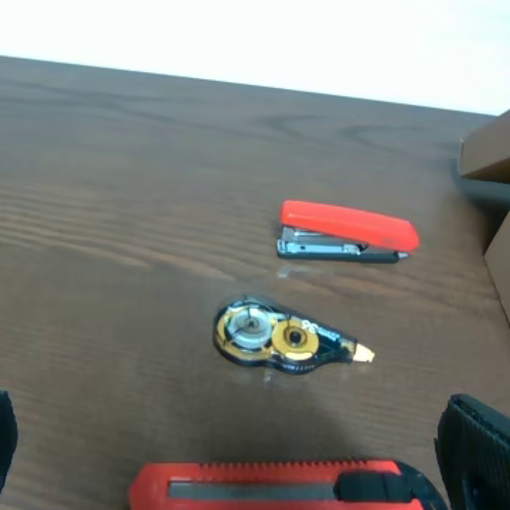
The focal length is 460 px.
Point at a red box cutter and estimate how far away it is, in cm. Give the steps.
Position in the image: (279, 486)
Opposite edges: (132, 484), (432, 484)
Span in the image = 432 - 132 = 300 px
Physical span ≈ 14.4 cm
Distance from the camera = focal length * physical span / span in the image = 460 * 14.4 / 300 = 22.1 cm
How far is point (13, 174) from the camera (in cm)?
40.9
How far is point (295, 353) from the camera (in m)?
0.27
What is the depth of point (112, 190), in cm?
40.1
